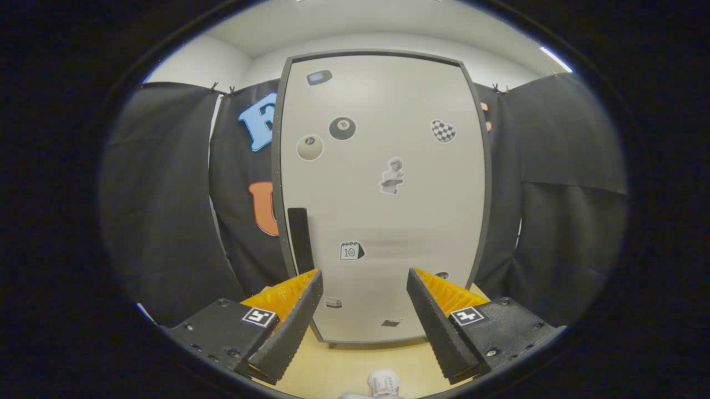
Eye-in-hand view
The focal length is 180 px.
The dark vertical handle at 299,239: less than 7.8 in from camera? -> no
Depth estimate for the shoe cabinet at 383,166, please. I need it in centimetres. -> 28.0
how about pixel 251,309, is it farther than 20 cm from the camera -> no
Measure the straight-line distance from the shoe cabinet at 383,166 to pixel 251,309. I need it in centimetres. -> 26.8
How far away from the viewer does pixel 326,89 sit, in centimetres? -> 25.6
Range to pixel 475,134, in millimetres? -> 257
